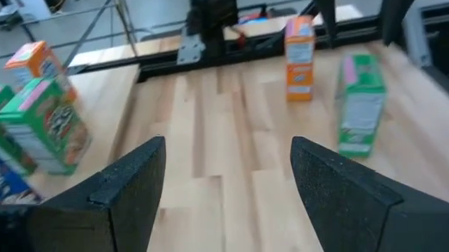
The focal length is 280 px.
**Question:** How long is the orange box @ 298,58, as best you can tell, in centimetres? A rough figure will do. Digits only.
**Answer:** 14

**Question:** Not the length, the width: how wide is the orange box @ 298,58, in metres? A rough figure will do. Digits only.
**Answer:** 0.04

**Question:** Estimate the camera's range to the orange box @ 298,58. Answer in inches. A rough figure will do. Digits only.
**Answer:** 17

